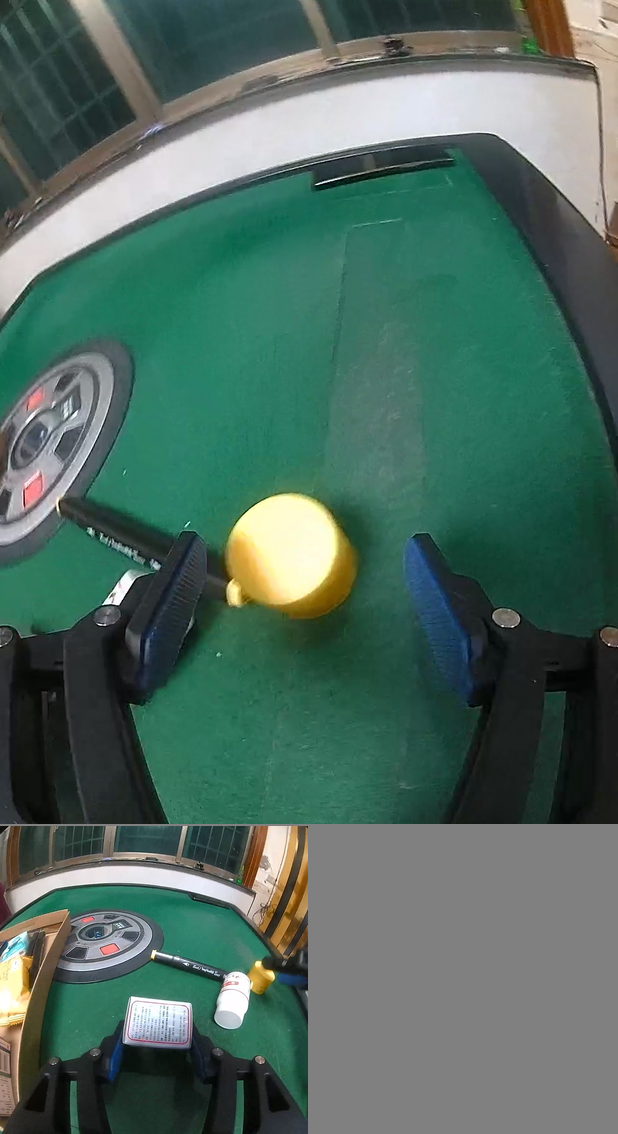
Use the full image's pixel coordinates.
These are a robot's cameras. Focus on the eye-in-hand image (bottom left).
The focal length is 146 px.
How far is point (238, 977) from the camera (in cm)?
14.3
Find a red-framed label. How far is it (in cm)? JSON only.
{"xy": [157, 1022], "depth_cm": 9.7}
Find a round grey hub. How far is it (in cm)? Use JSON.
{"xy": [110, 944], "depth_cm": 20.2}
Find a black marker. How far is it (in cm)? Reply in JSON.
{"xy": [188, 965], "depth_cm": 17.9}
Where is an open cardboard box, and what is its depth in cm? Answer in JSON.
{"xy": [39, 978], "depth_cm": 10.7}
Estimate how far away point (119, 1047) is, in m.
0.087
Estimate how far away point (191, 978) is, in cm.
18.1
